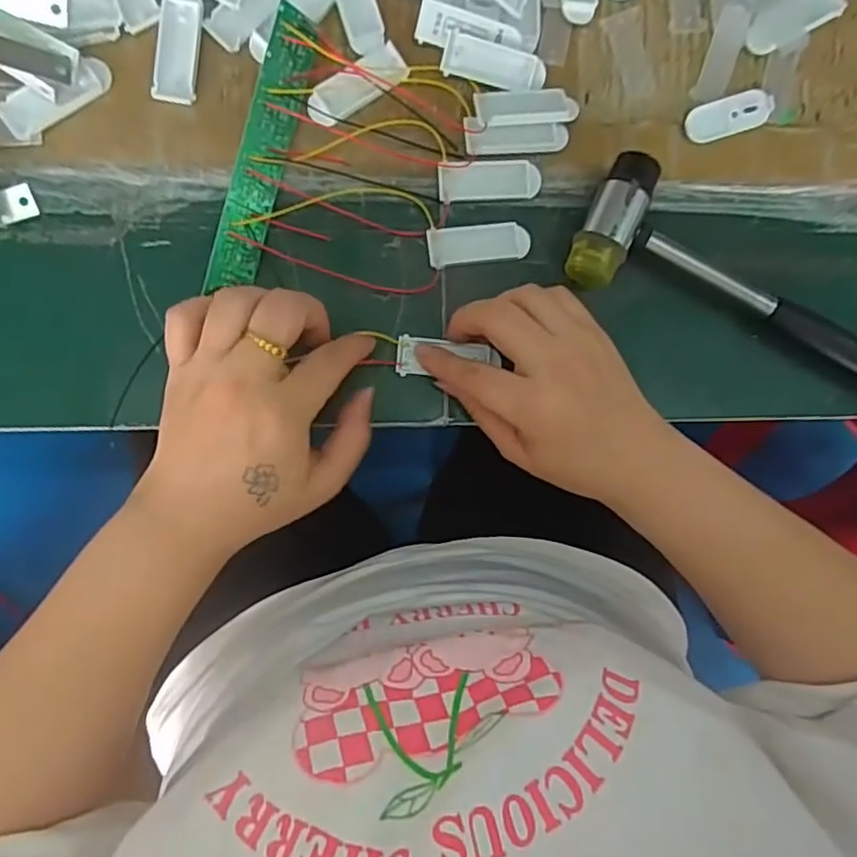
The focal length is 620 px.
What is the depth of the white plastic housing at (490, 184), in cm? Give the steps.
Opposite edges: (438, 183), (541, 178)
True size: about 5.8 cm
Size in pixels = sqrt((541 - 438)^2 + (183 - 178)^2) = 103 px
Distance = focal length * true size / size in pixels = 620 * 5.8 / 103 = 34.9 cm
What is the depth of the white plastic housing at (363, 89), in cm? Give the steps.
Opposite edges: (309, 115), (402, 57)
True size: about 5.9 cm
Size in pixels = sqrt((402 - 309)^2 + (115 - 57)^2) = 110 px
Distance = focal length * true size / size in pixels = 620 * 5.9 / 110 = 33.3 cm
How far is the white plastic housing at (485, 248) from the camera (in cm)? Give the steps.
Opposite edges: (427, 250), (530, 236)
True size: about 5.8 cm
Size in pixels = sqrt((530 - 427)^2 + (250 - 236)^2) = 104 px
Distance = focal length * true size / size in pixels = 620 * 5.8 / 104 = 34.6 cm
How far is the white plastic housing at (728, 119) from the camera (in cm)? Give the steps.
Opposite edges: (683, 130), (774, 102)
True size: about 5.5 cm
Size in pixels = sqrt((774 - 683)^2 + (130 - 102)^2) = 95 px
Distance = focal length * true size / size in pixels = 620 * 5.5 / 95 = 35.9 cm
